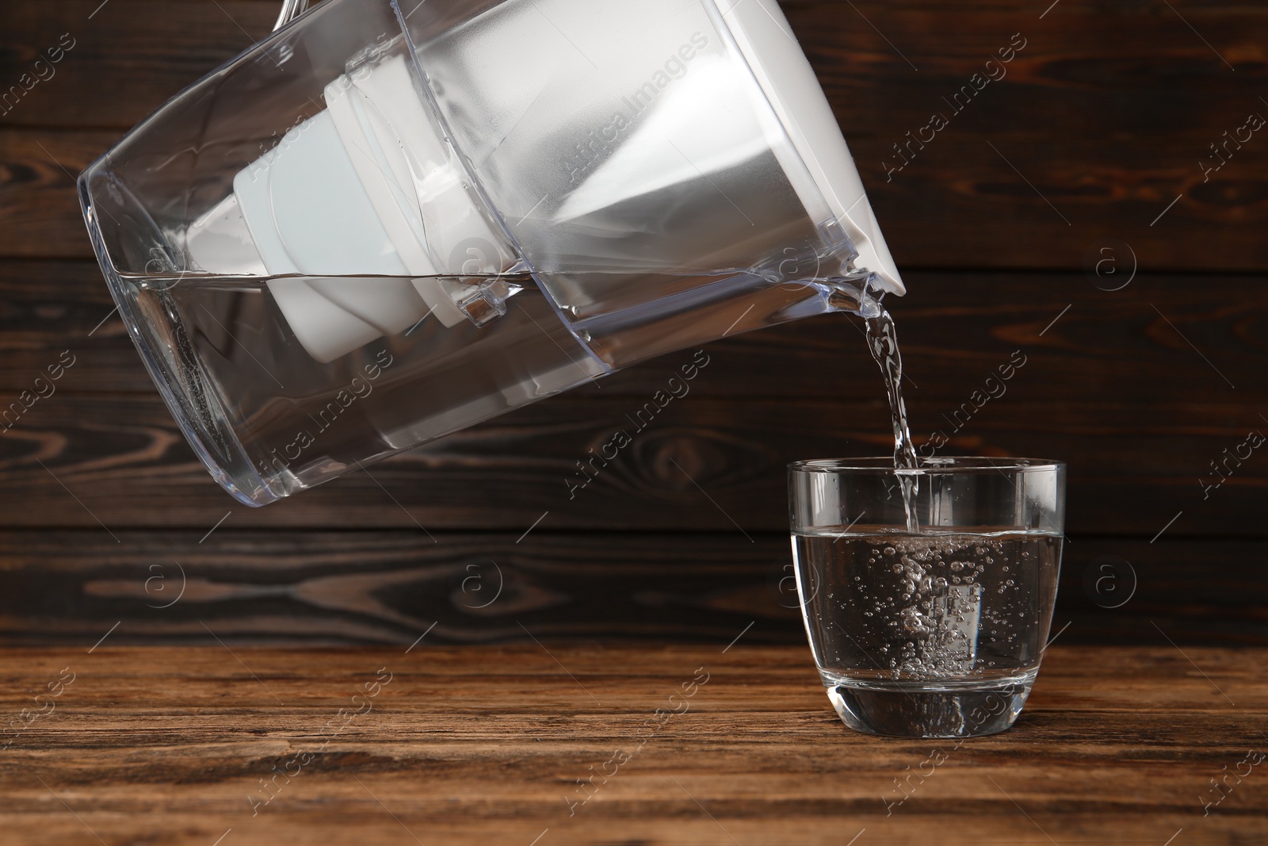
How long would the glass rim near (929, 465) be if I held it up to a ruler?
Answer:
8.8 cm
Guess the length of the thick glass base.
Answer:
6.0 cm
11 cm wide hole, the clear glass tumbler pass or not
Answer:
yes
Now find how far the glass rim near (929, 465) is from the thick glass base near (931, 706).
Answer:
8.2 cm
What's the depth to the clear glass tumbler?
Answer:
45.6 cm
